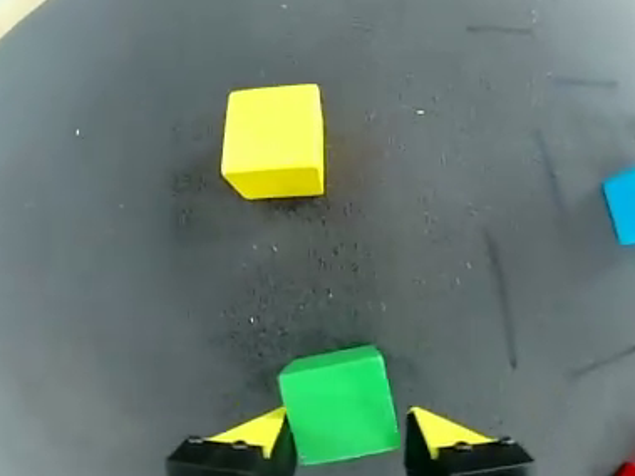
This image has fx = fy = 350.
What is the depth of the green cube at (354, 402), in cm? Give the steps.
True size ≈ 3.0 cm
Opposite edges: (289, 416), (391, 395)
Apparent size = √((391 - 289)² + (416 - 395)²) = 104 px
Depth = focal length · true size / apparent size = 350 · 3.0 / 104 = 10.1 cm
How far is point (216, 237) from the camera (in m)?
0.128
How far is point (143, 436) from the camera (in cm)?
12.4
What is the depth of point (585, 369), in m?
0.122
